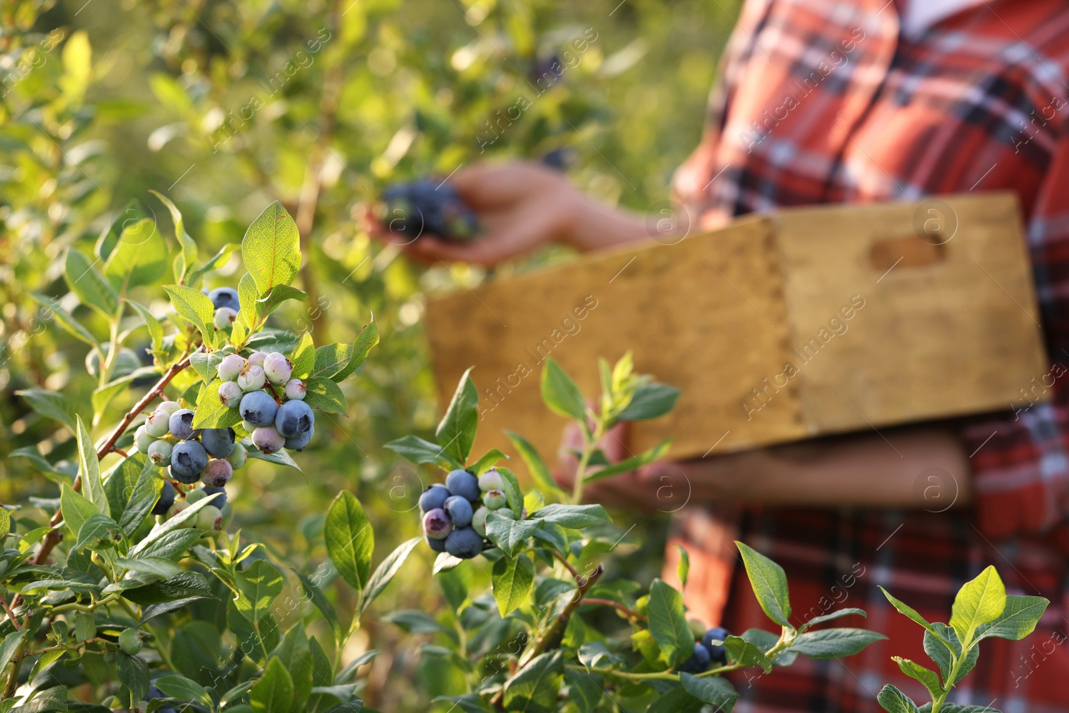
Report the depth value at the green leaf near (91, 470).
A. 463 millimetres B. 835 millimetres
A
What depth would a depth sensor at the camera report for pixel (972, 385)?
A. 777 millimetres B. 436 millimetres
A
Tell me the distance from the viewpoint to the wooden crate.
A. 3065 millimetres B. 359 millimetres C. 1500 millimetres D. 734 millimetres
D
Between pixel (600, 299) and the cluster of blueberries near (463, 511), what's closest to the camera?
A. the cluster of blueberries near (463, 511) B. pixel (600, 299)
A
Find out if pixel (998, 429) is farther than 300 millimetres from the camera
A. Yes B. No
A
If I'm looking through this camera, how far away is pixel (596, 281)?
A. 772 millimetres B. 355 millimetres
A
What is the distance between the cluster of blueberries near (463, 511) and the wooden crate near (769, 325), measured point to point?
A. 309 millimetres B. 65 millimetres C. 142 millimetres
A
